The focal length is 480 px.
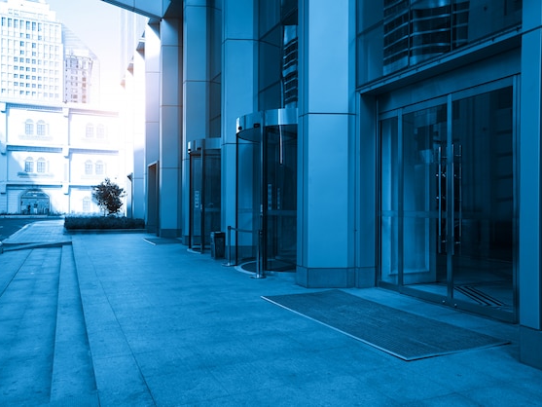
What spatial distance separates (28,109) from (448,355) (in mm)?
67407

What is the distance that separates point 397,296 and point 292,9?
7759 millimetres

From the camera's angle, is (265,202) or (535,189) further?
(265,202)

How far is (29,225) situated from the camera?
3639 cm

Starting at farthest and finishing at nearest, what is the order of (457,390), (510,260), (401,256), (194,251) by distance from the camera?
(194,251) > (401,256) > (510,260) > (457,390)

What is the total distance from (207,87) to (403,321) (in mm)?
14574

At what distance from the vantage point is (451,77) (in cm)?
767

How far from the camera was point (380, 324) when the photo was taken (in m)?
6.54

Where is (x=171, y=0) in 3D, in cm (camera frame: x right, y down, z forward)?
(-467, -955, 2244)

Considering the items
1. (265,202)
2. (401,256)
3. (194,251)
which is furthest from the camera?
(194,251)

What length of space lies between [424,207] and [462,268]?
1.21 metres

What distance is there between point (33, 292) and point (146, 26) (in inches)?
827

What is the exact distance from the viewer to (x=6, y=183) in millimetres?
61371

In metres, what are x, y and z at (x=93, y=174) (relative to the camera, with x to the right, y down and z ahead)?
(-24.73, -4.01, 66.30)

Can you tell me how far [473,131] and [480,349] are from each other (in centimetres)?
346

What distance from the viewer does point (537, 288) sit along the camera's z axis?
4.87 meters

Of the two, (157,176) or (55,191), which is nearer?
(157,176)

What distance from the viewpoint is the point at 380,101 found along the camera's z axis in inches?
373

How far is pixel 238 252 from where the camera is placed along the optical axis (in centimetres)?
1422

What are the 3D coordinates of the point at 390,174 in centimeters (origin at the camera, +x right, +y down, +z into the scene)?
(235, -56, 946)

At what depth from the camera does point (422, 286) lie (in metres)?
8.86

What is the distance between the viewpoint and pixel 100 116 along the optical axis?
219ft

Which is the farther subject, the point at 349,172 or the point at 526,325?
the point at 349,172
